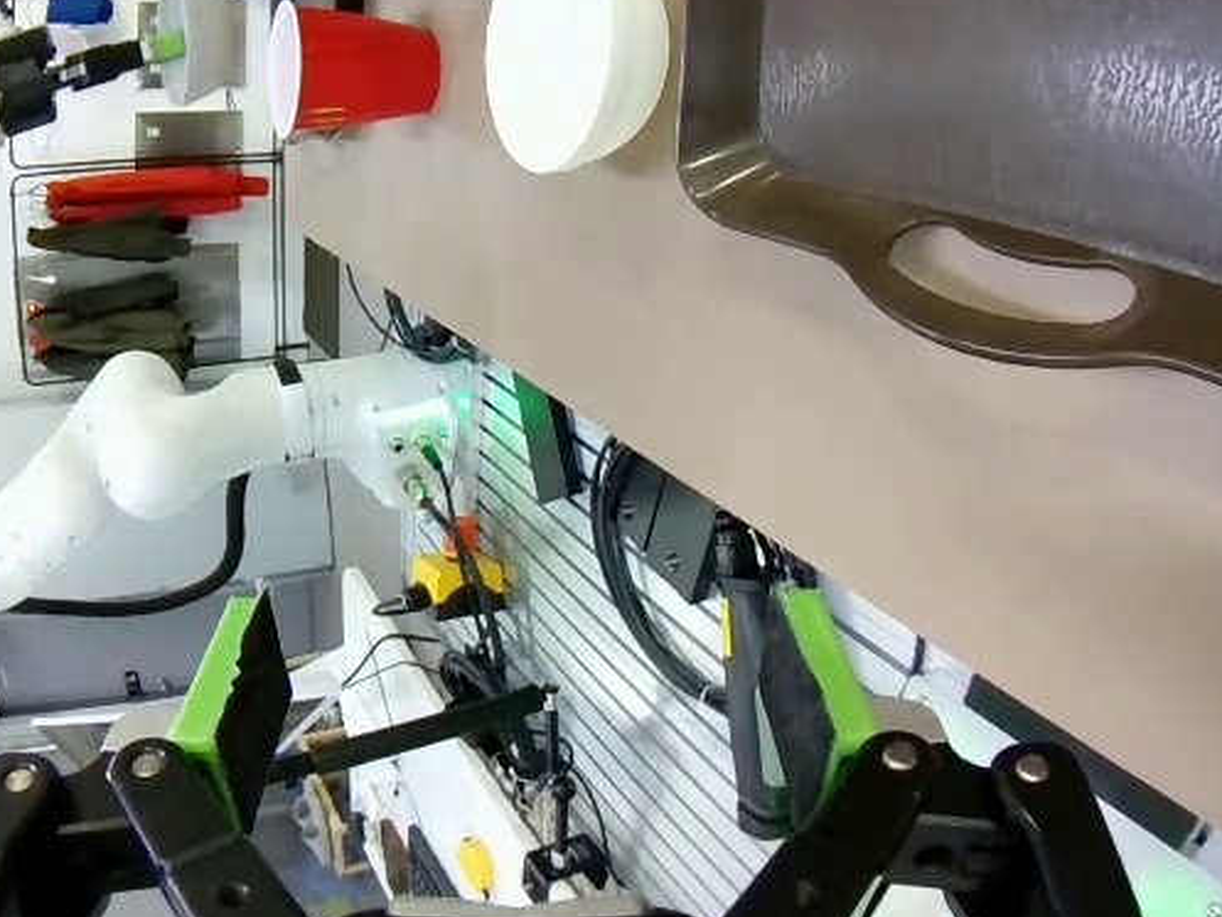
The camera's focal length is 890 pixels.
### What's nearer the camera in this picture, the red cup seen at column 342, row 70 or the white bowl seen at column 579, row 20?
It's the white bowl.

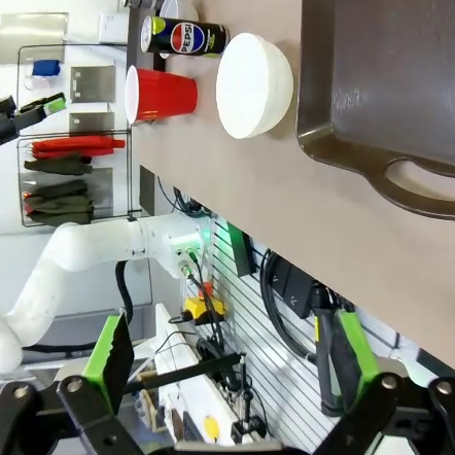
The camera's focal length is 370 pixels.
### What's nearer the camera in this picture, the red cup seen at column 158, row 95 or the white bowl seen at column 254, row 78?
It's the white bowl.

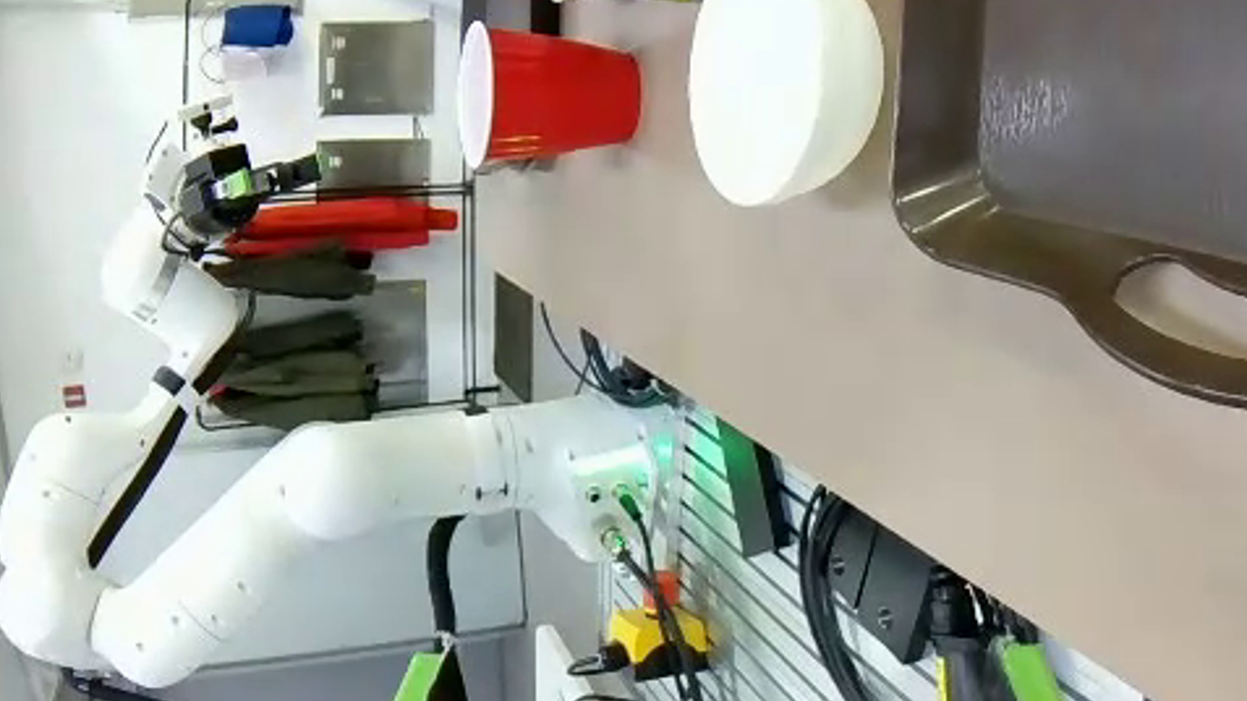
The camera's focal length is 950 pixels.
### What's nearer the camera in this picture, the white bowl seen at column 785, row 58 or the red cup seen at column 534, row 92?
It's the white bowl.

